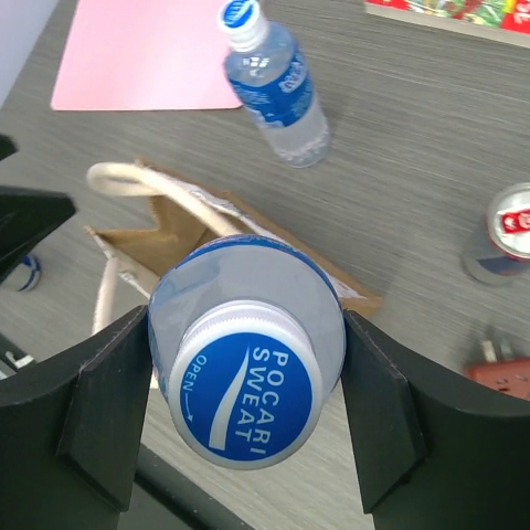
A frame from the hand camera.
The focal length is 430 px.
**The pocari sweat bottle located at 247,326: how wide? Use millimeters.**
The width of the pocari sweat bottle located at 247,326 is 53 millimetres.

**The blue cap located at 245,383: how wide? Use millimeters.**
The width of the blue cap located at 245,383 is 36 millimetres.

